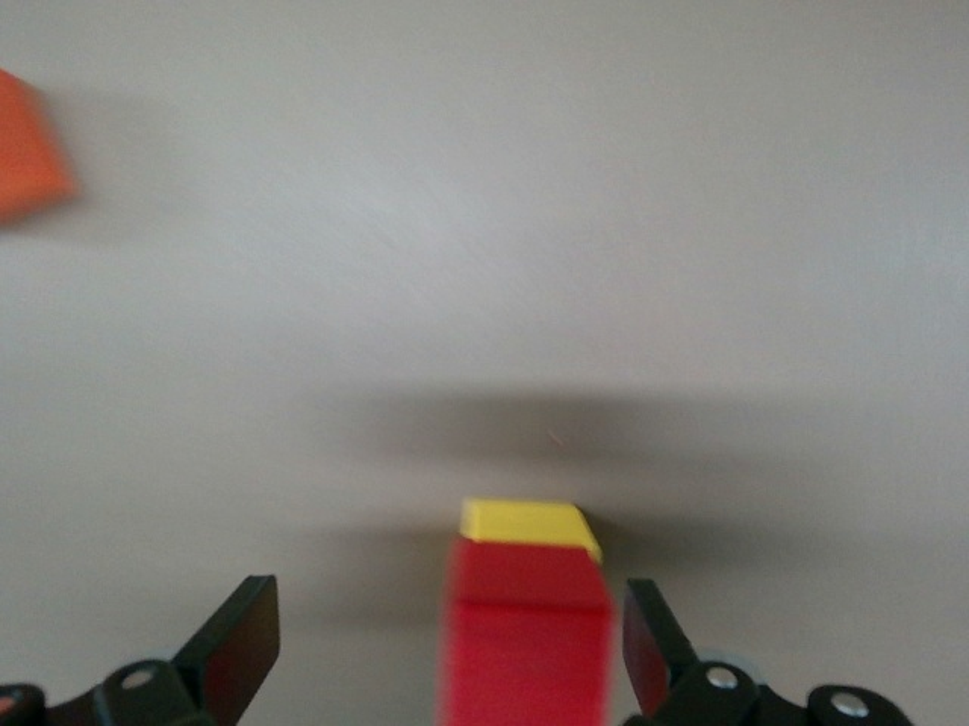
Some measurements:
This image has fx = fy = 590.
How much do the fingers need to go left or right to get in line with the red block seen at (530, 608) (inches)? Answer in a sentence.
The arm's lateral step to align the jaws with the red block seen at (530, 608) is 0.9 inches right.

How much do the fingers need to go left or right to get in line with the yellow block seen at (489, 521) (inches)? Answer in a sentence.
The arm's lateral step to align the jaws with the yellow block seen at (489, 521) is 0.4 inches right.

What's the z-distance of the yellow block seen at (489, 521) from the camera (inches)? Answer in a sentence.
The camera sees the yellow block seen at (489, 521) at a depth of 9.6 inches.

